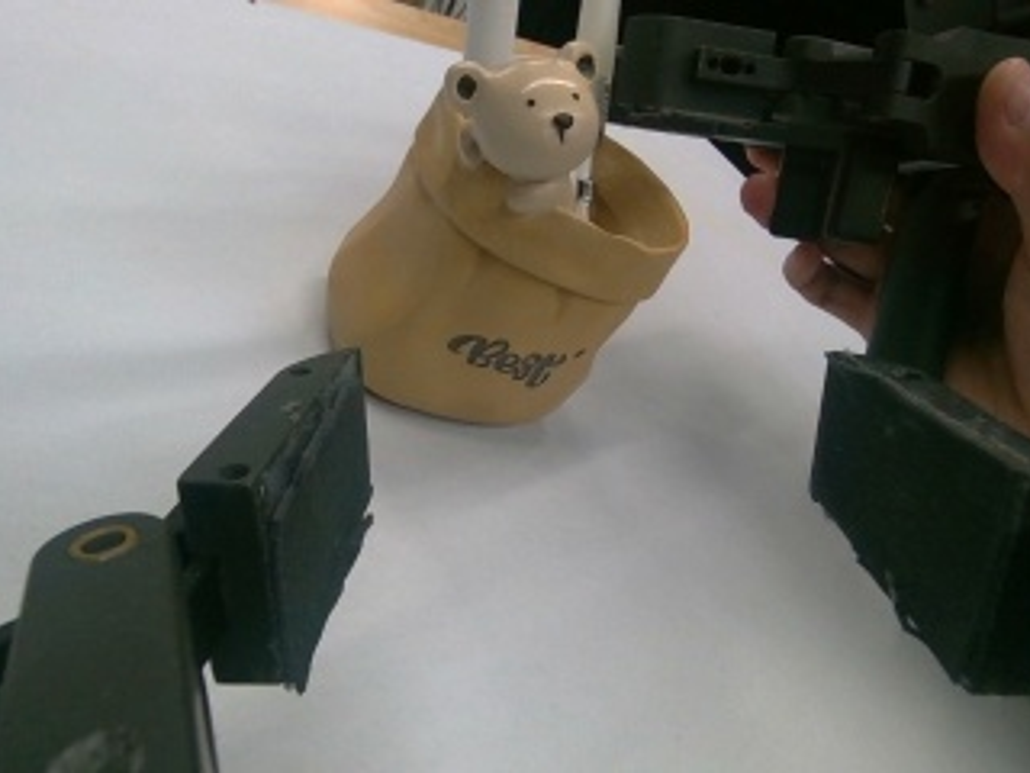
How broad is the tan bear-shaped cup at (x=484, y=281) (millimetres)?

72 mm

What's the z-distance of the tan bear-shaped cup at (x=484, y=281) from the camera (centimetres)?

17.1 cm

